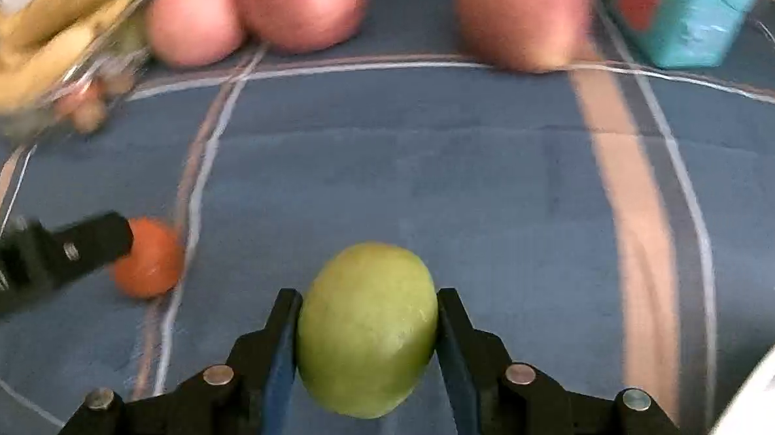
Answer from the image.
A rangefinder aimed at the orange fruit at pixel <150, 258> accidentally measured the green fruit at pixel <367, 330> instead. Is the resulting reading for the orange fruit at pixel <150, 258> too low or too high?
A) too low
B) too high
A
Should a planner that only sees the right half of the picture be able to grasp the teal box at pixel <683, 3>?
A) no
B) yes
B
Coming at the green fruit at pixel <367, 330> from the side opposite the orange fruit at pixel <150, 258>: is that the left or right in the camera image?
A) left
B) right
B
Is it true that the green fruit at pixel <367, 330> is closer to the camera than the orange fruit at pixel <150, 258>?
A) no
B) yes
B
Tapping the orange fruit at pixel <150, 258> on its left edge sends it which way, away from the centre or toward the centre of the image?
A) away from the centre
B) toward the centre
B
